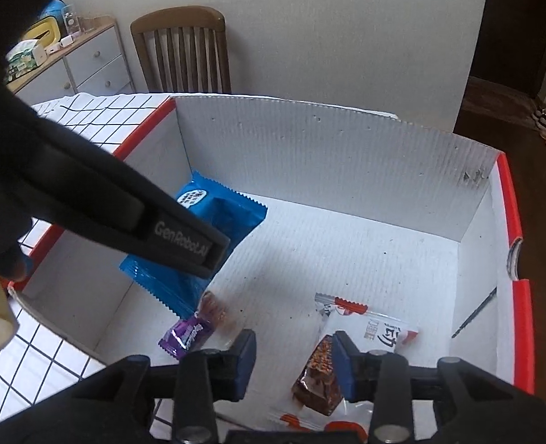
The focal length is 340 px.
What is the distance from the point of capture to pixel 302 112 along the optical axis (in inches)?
9.94

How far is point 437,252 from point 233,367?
0.801 feet

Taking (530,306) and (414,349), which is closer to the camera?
(530,306)

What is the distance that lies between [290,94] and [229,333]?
1099mm

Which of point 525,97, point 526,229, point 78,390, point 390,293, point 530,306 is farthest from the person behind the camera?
point 525,97

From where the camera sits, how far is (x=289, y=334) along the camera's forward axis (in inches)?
9.39

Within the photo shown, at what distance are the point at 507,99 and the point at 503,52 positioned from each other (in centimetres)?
39.6

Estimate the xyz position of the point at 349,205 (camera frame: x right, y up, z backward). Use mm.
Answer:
(70, 15, -302)

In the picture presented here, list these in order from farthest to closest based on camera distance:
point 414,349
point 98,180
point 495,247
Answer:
point 414,349 > point 495,247 > point 98,180

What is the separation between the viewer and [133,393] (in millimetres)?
67

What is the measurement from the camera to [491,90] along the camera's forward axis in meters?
2.100

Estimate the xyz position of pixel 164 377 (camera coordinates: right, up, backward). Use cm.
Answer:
(-3.1, -4.2, -8.2)

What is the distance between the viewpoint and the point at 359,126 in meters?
0.242

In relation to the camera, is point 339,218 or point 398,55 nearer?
point 339,218

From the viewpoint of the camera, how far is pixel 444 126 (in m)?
1.090

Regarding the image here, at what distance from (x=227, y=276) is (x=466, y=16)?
3.472 feet

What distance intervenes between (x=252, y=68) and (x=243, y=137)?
3.233 feet

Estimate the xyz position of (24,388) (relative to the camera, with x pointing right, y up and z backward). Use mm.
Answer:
(-231, -140, -214)

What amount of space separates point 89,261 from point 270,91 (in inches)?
43.79

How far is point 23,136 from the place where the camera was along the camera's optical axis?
7.5cm

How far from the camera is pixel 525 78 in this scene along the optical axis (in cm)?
200.2

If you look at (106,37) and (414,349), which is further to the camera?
(106,37)

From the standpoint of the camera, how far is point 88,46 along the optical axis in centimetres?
97.3
